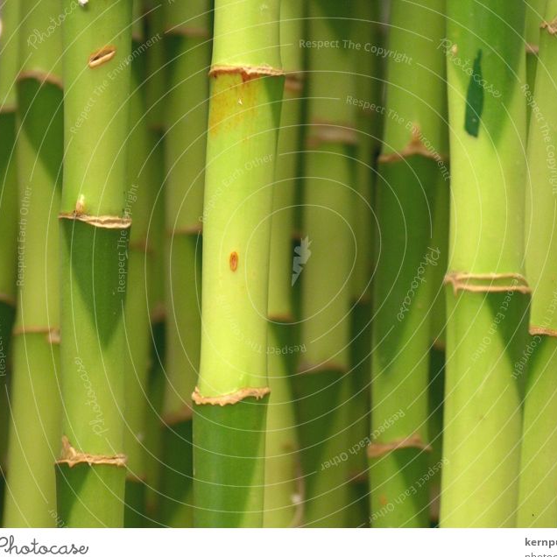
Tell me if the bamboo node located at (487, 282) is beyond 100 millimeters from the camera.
Yes.
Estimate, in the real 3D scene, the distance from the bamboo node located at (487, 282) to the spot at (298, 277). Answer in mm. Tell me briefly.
They're about 40 millimeters apart.
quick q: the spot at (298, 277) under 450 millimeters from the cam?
Yes.
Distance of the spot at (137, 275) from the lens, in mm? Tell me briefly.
266 millimeters or so.
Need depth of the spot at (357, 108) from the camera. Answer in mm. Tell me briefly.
Close to 260 millimeters.
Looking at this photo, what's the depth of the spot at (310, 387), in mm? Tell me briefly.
About 263 millimeters.
